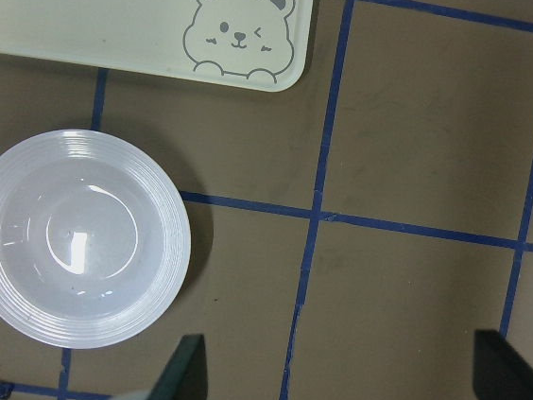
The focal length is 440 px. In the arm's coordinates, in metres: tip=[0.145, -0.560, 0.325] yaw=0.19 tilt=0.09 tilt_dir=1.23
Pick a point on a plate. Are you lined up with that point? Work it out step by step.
Plate: pixel (95, 235)
Where the gripper would land: (302, 232)
Error right in the image ≈ -0.222 m
Error up in the image ≈ 0.003 m
Image right, in the arm's axes = (cos(yaw), sin(yaw)) = (cos(0.19), sin(0.19)) = (0.982, 0.189)
Image up, in the arm's axes = (-sin(yaw), cos(yaw)) = (-0.189, 0.982)
Move = error right * image right + error up * image up = -0.222 * (0.982, 0.189) + 0.003 * (-0.189, 0.982) = (-0.219, -0.039) m
Goal = tip + move = (0.145, -0.560) + (-0.219, -0.039) = (-0.074, -0.599) m
Distance to move = sqrt((-0.219)^2 + (-0.039)^2) = 0.222 m
Lined up (within 0.02 m)? 0.222 >= 0.02, so no
